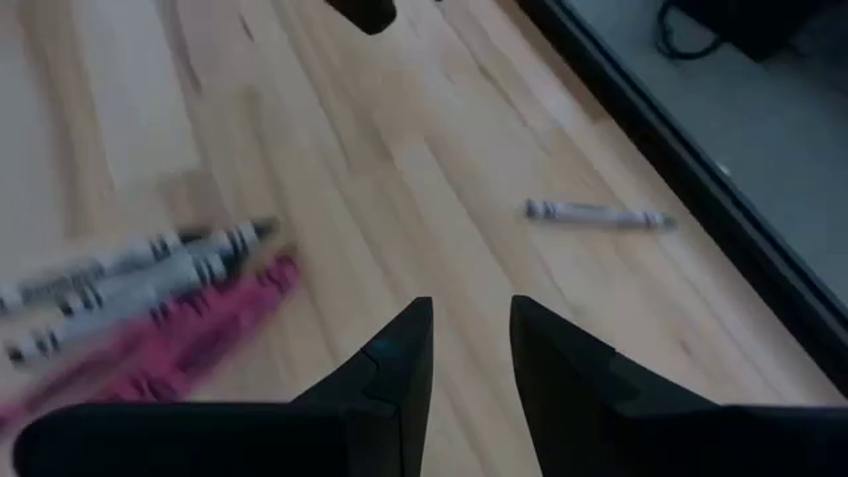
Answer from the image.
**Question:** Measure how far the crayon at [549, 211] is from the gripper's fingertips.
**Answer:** Around 150 millimeters

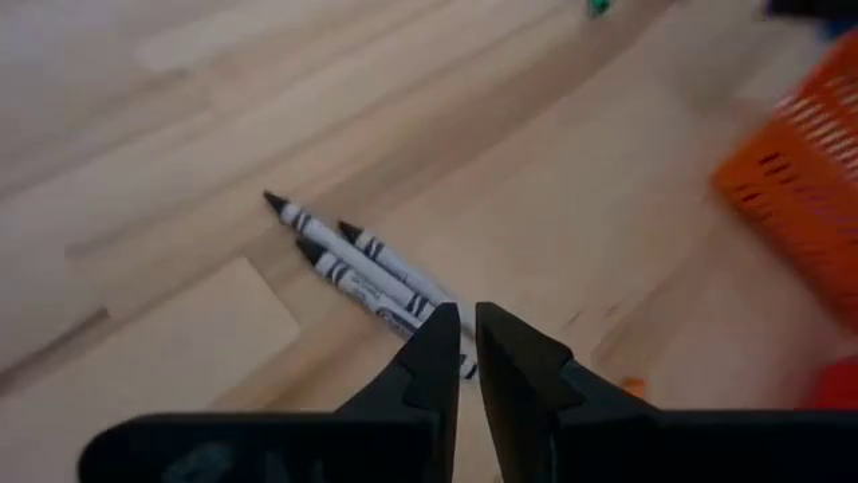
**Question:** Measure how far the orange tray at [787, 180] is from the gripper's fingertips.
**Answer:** Around 207 millimeters

